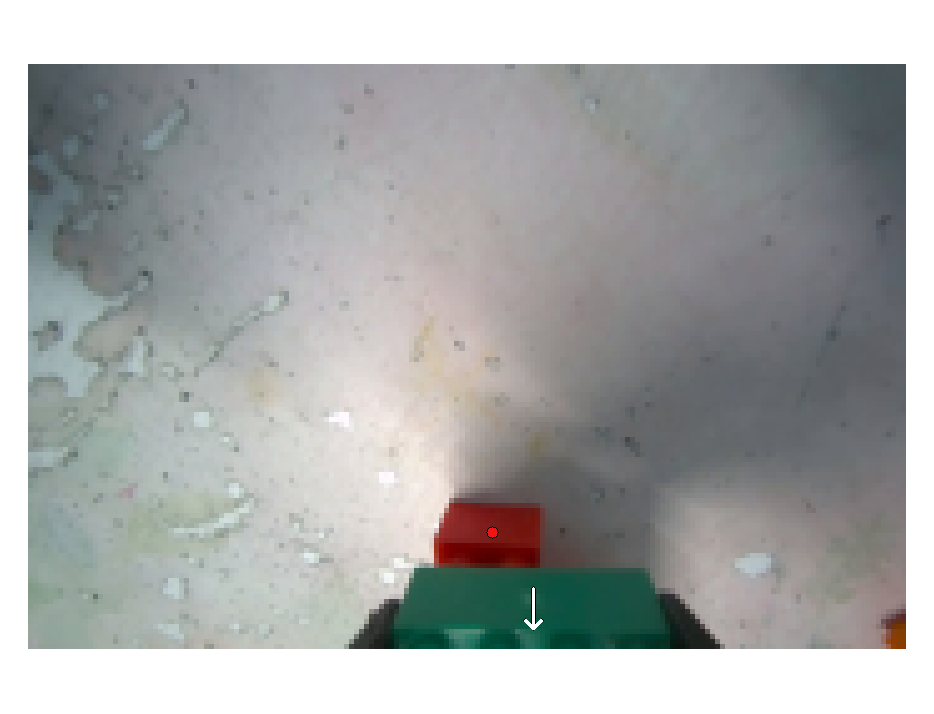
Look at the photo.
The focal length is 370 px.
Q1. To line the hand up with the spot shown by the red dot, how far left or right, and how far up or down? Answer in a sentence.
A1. The end effector points straight at the spot shown by the red dot after shifting 1 cm left and 0 cm up.

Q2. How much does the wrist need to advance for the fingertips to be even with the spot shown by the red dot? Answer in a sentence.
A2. Moving straight along its axis, the tool tip reaches the level of the spot shown by the red dot after 2 cm.

